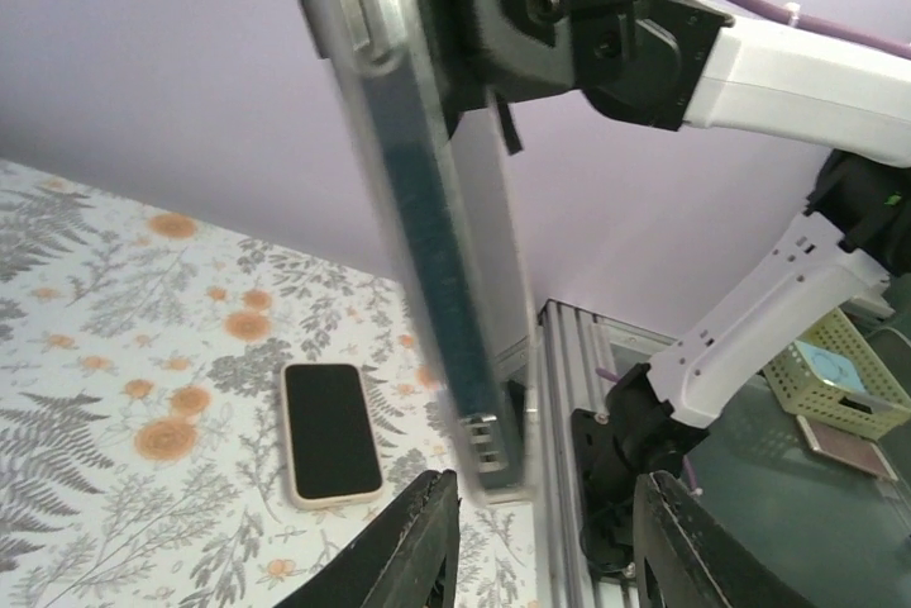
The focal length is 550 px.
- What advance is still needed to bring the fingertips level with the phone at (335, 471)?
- Something like 0.279 m.
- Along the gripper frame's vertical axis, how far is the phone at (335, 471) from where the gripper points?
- Move the gripper 0.249 m down.
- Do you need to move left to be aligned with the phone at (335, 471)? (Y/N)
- Y.
